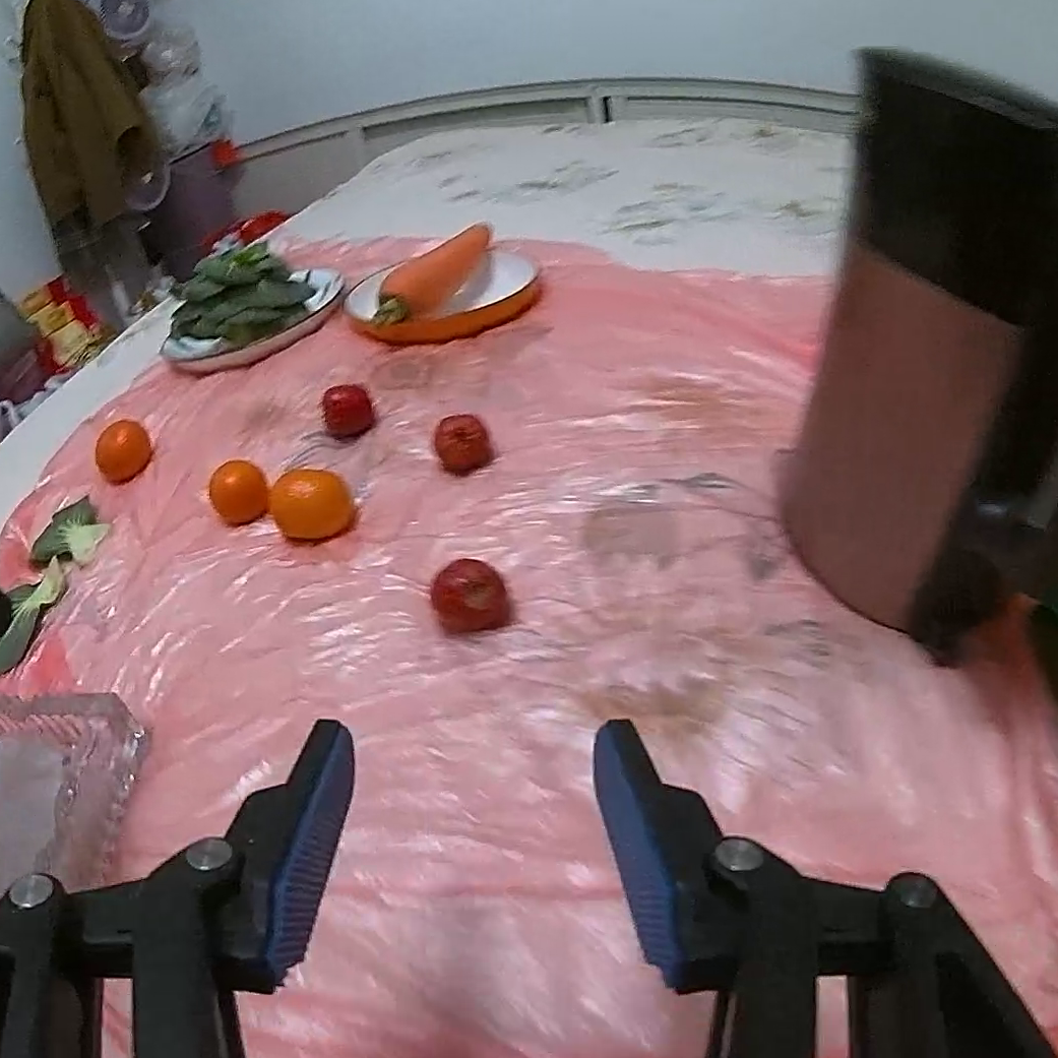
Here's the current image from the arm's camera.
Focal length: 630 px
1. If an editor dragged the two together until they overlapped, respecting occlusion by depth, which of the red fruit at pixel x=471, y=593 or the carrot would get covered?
the carrot
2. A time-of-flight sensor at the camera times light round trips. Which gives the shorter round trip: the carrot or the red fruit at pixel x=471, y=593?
the red fruit
